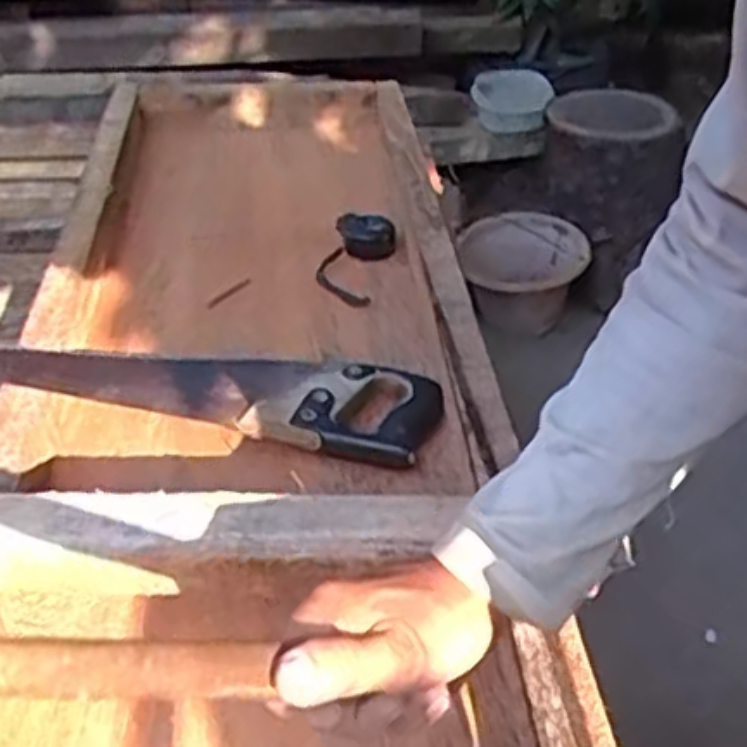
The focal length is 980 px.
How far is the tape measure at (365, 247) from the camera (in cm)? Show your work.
Endpoints: (381, 215), (340, 300)
Actual span ≈ 10.4 cm
Span in the image = √((381 − 340)² + (300 − 215)²) = 94 px
Depth = focal length × actual span ÷ span in the image = 980 × 10.4 ÷ 94 = 108.4 cm
